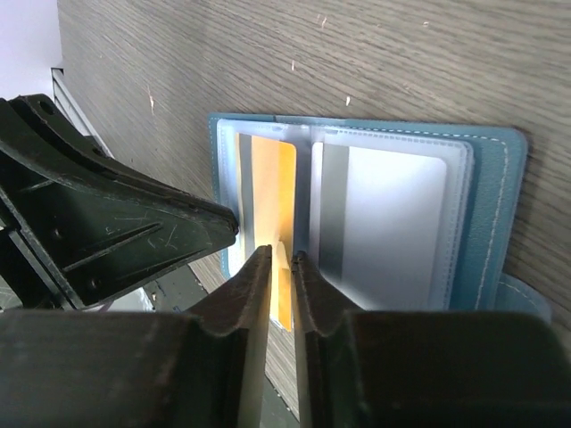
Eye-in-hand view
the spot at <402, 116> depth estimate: 12 cm
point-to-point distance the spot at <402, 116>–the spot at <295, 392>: 16 cm
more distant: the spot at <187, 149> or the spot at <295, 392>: the spot at <187, 149>
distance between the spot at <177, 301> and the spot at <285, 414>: 15 cm
